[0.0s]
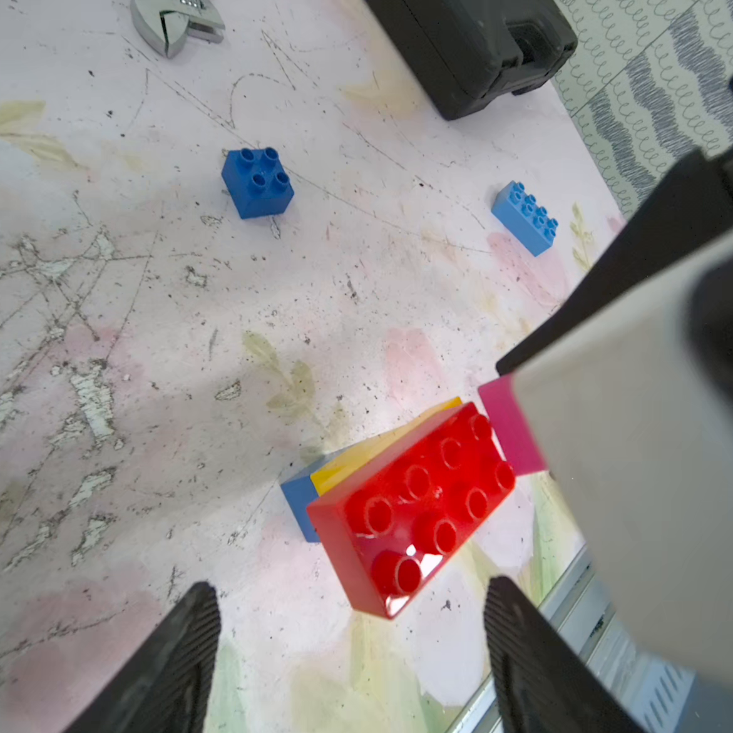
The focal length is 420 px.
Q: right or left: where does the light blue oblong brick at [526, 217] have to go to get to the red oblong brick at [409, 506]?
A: left
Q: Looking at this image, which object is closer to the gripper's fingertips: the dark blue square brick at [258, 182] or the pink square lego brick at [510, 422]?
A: the pink square lego brick
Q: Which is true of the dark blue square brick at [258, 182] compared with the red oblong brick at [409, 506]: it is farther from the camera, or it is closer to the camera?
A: farther
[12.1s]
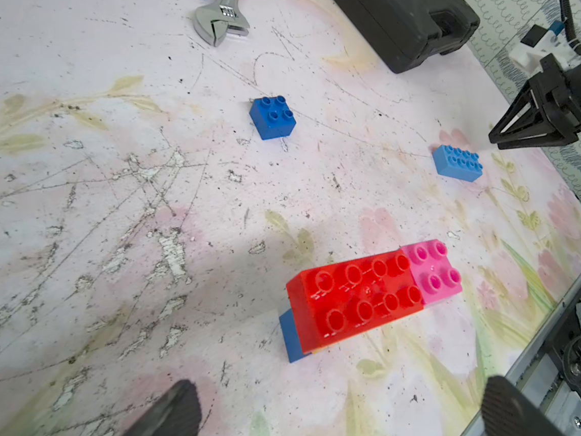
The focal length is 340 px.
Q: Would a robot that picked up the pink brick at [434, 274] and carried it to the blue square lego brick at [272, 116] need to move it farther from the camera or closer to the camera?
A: farther
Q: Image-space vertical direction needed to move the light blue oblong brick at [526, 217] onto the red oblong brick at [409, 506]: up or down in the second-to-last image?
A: down
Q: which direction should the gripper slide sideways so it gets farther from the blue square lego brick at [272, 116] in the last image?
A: right
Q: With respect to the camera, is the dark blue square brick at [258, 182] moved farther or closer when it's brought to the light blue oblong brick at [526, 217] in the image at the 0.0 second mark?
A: farther
